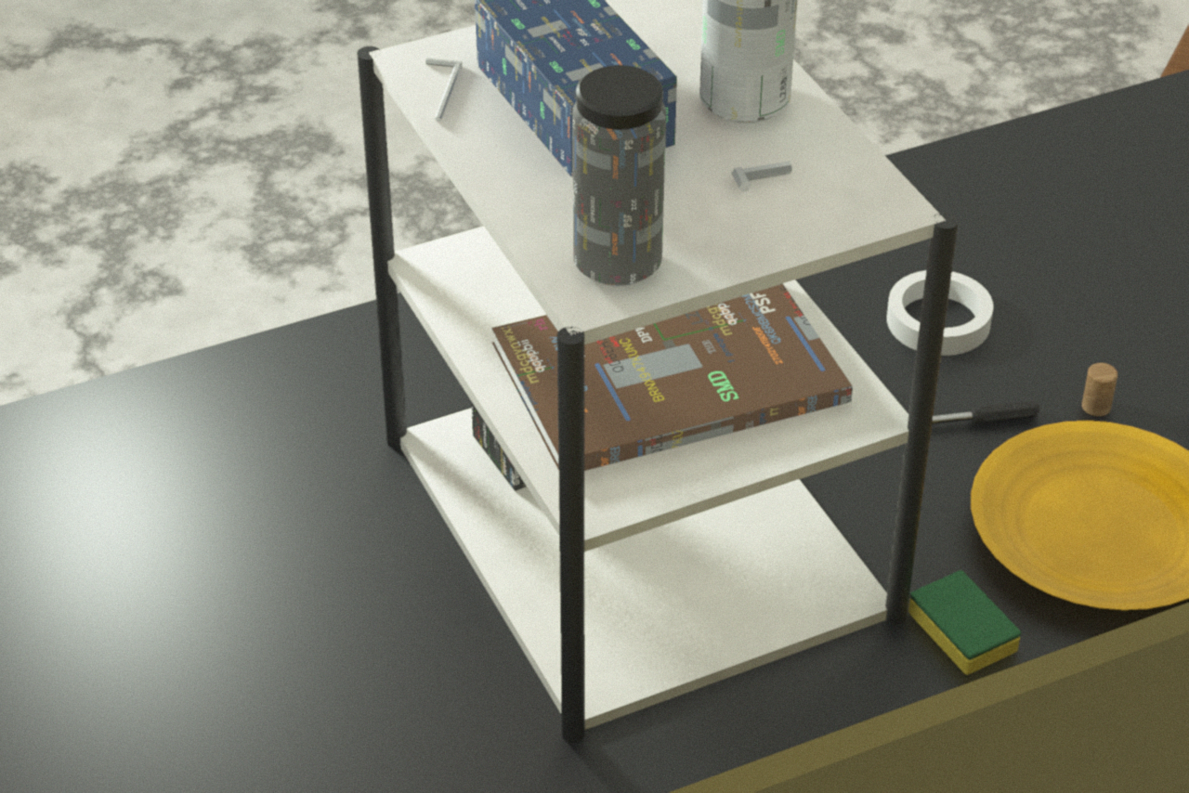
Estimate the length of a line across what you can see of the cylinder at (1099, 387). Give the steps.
Physical size ≈ 5.1 cm
Edge pixels: (1094, 415), (1104, 363)
Apparent size = √((1104 − 1094)² + (415 − 363)²) = 53 px
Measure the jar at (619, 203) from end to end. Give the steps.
Physical size ≈ 15.9 cm
Edge pixels: (619, 65), (619, 285)
Apparent size = 285 − 65 = 220 px
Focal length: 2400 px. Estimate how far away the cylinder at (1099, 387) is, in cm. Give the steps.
Distance = focal length × physical size / apparent size = 2400 × 5.1 / 53 = 230.9 cm
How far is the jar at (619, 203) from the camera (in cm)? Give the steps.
Distance = focal length × physical size / apparent size = 2400 × 15.9 / 220 = 173.5 cm
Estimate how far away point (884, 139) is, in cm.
411.1
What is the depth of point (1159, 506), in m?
2.16
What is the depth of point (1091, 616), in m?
2.07
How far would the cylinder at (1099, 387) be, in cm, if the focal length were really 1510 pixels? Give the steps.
Distance = focal length × physical size / apparent size = 1510 × 5.1 / 53 = 145.3 cm
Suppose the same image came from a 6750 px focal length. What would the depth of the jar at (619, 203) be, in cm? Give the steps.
Distance = focal length × physical size / apparent size = 6750 × 15.9 / 220 = 487.8 cm
